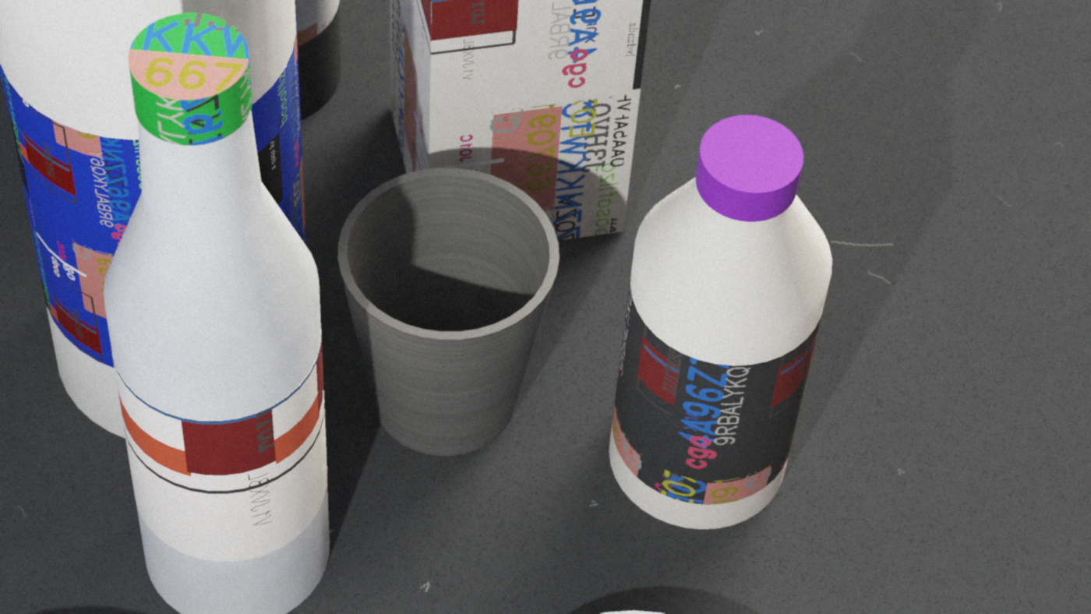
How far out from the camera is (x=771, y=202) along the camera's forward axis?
0.67 meters

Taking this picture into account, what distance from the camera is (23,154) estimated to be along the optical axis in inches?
27.71

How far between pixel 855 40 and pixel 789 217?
0.831 feet

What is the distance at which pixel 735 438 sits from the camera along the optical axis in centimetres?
74.0

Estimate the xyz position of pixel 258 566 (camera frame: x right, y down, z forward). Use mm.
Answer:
(-89, 80, 724)

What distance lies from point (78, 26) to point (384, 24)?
29.2 cm

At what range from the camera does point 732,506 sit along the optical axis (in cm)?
77.3

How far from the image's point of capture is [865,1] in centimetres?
93.9

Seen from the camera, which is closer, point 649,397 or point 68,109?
point 68,109

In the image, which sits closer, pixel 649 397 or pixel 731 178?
pixel 731 178

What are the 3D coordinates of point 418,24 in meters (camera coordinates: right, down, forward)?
(-0.042, -0.094, 0.782)

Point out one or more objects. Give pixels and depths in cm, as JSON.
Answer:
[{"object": "cup", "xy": [446, 282], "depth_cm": 80.0}]

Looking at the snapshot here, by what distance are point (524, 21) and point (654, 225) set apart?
9.3 centimetres

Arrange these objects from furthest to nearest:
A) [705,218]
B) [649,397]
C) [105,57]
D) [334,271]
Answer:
[334,271]
[649,397]
[705,218]
[105,57]

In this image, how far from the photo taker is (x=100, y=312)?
738mm

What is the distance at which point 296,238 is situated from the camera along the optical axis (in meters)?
0.65

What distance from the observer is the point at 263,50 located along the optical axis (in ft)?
2.19

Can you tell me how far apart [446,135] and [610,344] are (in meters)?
0.10
